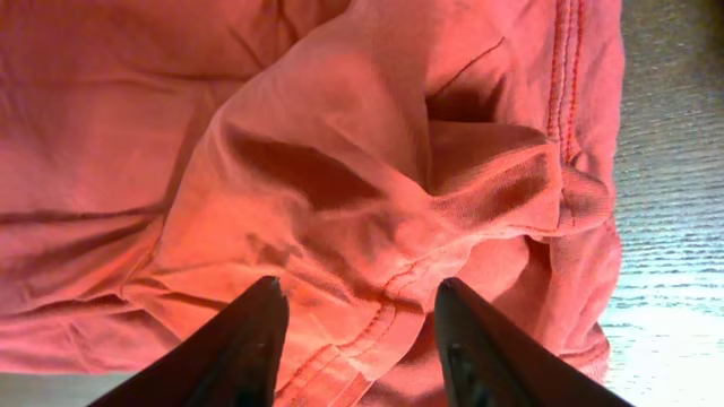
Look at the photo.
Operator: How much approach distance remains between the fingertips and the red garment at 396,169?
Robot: Roughly 1.0 inches ahead of the tips.
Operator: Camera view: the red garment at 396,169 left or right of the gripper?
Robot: My answer: right.
